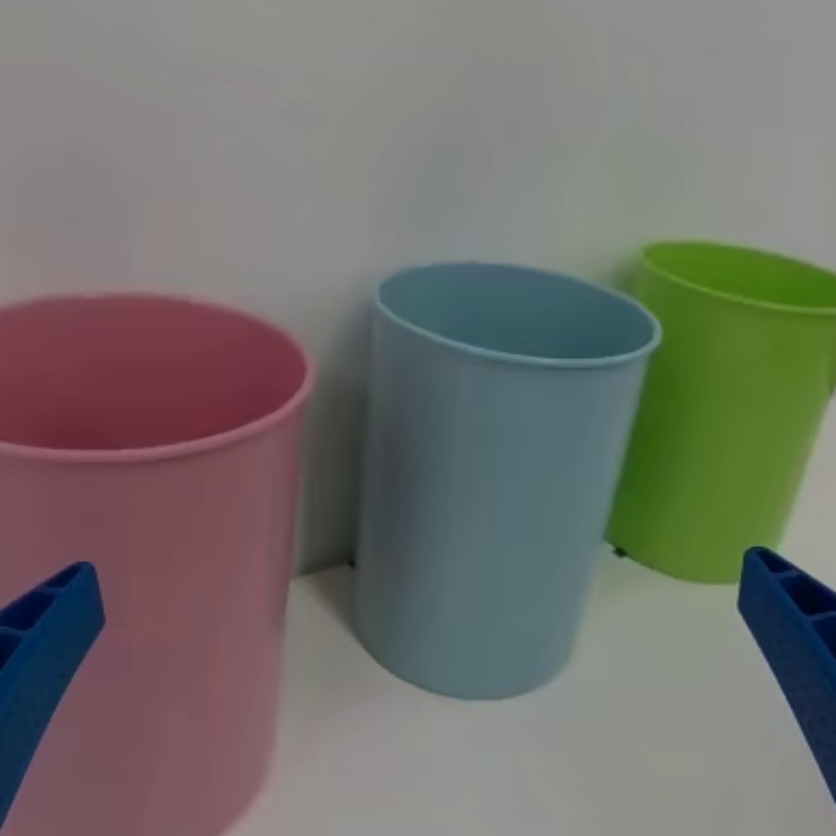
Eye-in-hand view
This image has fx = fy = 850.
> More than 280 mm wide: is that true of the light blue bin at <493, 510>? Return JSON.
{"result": false}
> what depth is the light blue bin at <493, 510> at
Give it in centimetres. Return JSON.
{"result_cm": 45.3}
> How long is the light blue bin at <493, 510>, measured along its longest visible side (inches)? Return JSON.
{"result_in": 10.6}
